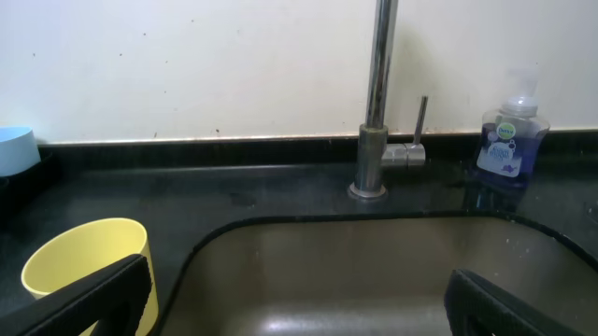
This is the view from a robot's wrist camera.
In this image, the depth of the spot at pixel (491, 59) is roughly 448 mm.
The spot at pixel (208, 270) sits 349 mm from the camera.
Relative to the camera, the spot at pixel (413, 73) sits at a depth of 454 mm.
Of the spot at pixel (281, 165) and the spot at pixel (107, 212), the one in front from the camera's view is the spot at pixel (107, 212).
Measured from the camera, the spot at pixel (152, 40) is 426 mm away.
